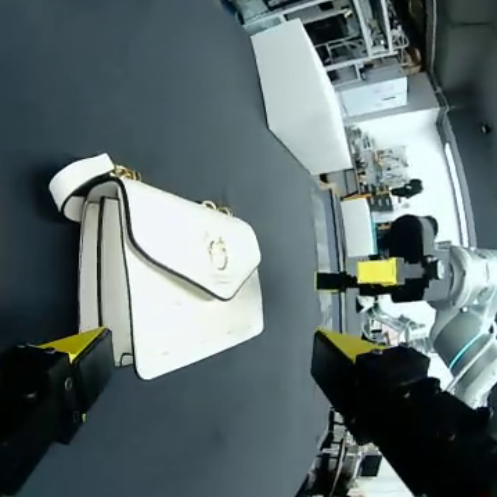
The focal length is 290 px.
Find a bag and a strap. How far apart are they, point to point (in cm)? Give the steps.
Bag: pixel (177, 278), depth ≈ 20.7 cm
Strap: pixel (76, 180), depth ≈ 17.1 cm
Difference in the image plane ≈ 9.0 cm
Depth difference = 20.7 - 17.1 = 3.6 cm
Distance = √(difference in the image plane² + depth difference²) = √(9.0² + 3.6²) = 9.7 cm
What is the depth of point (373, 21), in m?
2.858
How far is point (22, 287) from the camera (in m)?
0.162
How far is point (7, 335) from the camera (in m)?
0.145
